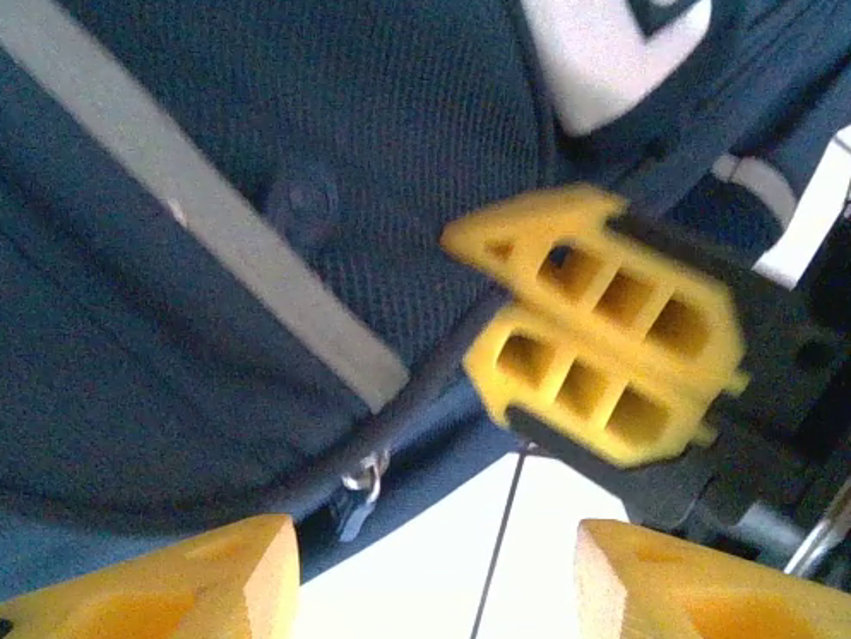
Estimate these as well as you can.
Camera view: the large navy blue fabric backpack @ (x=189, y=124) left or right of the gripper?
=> To reach the large navy blue fabric backpack @ (x=189, y=124), the hand has to go left.
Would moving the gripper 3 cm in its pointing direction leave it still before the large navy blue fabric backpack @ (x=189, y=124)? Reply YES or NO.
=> YES.
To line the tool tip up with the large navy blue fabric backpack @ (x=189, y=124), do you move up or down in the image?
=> In image space, the end effector points at the large navy blue fabric backpack @ (x=189, y=124) after moving up.
